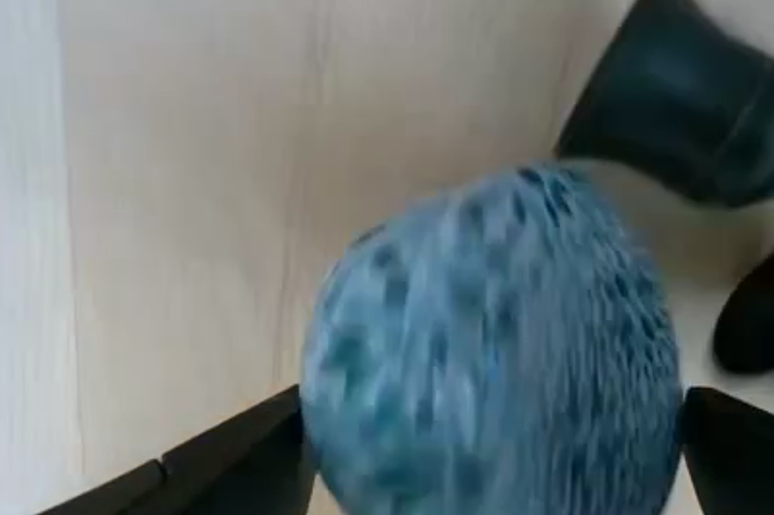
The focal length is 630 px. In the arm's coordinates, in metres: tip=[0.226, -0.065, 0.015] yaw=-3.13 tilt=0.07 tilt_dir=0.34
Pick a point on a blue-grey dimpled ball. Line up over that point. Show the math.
Blue-grey dimpled ball: at (483, 384)
Spot straight below the gripper: (499, 411)
Offset right in the picture ≈ -0.003 m
Offset up in the picture ≈ 0.019 m
Picture right, in the arm's axes = (cos(yaw), sin(yaw)) = (cos(-3.13), sin(-3.13)) = (-1.000, -0.012)
Picture up, in the arm's axes = (-sin(yaw), cos(yaw)) = (0.012, -1.000)
Move = offset right × picture right + offset up × picture up = -0.003 × (-1.000, -0.012) + 0.019 × (0.012, -1.000) = (0.003, -0.019) m
Goal = tip + move = (0.226, -0.065) + (0.003, -0.019) = (0.229, -0.084) m
Distance to move = √(0.003² + (-0.019)²) = 0.019 m
Lined up already (within 0.02 m)? 0.019 < 0.02, so yes
